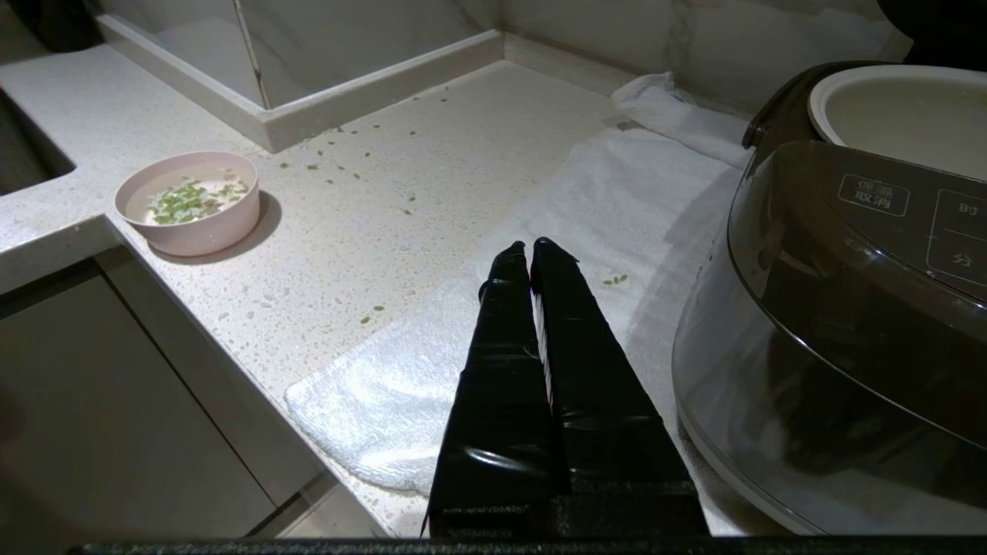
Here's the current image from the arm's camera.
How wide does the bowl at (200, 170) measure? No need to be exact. 12 cm wide.
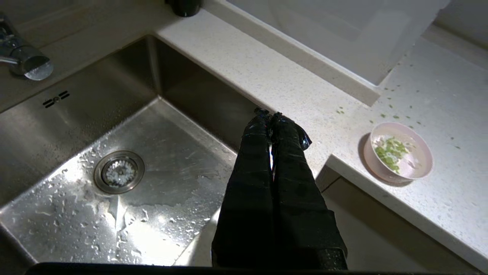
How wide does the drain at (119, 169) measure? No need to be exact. 11 cm wide.
